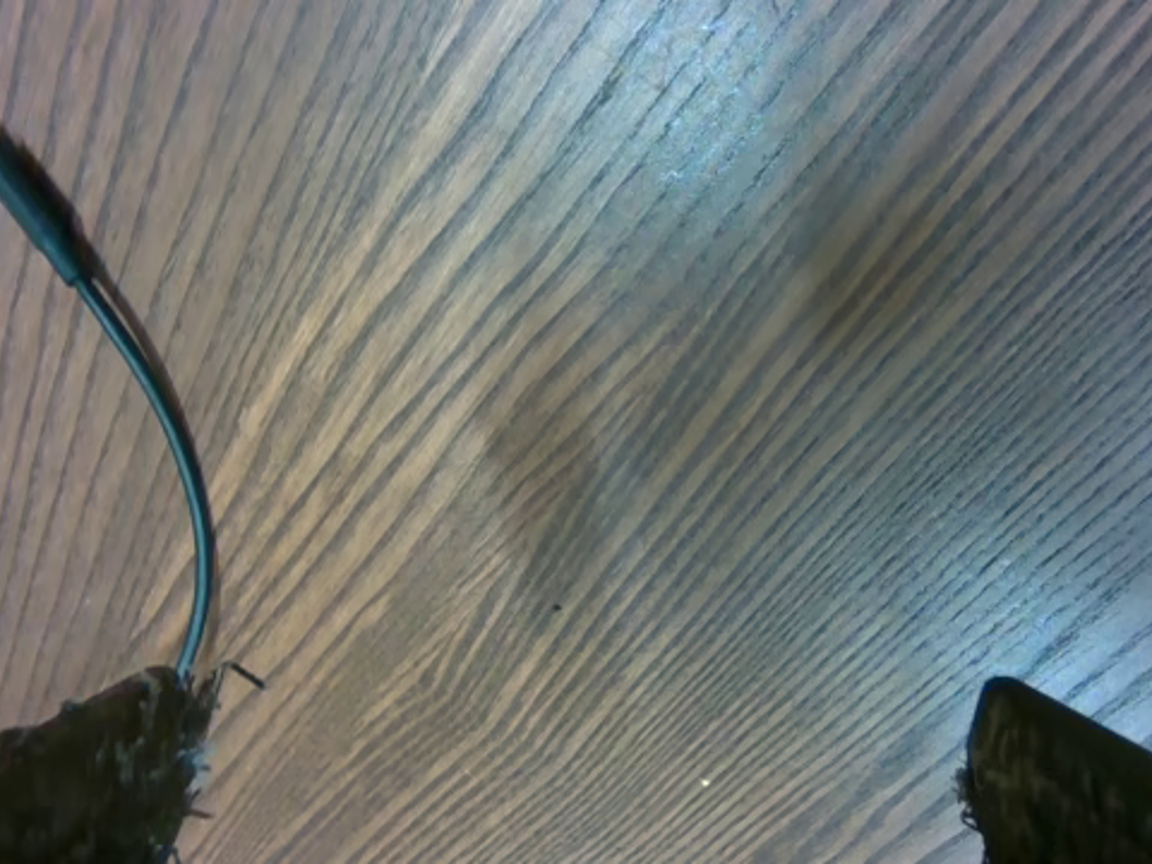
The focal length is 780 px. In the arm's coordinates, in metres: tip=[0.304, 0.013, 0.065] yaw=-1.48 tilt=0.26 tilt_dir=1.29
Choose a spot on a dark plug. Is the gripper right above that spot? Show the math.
Dark plug: pixel (13, 171)
Going straight down, the gripper lands at: (681, 483)
Gap right in the image ≈ -0.160 m
Gap up in the image ≈ 0.061 m
Image right, in the arm's axes = (cos(yaw), sin(yaw)) = (cos(-1.48), sin(-1.48)) = (0.091, -0.996)
Image up, in the arm's axes = (-sin(yaw), cos(yaw)) = (0.996, 0.091)
Move = gap right × image right + gap up × image up = -0.160 × (0.091, -0.996) + 0.061 × (0.996, 0.091) = (0.046, 0.165) m
New position = tip + move = (0.304, 0.013) + (0.046, 0.165) = (0.350, 0.178) m
Distance to move = √(0.046² + 0.165²) = 0.171 m
Lined up (within 0.02 m)? 0.171 ≥ 0.02, so no
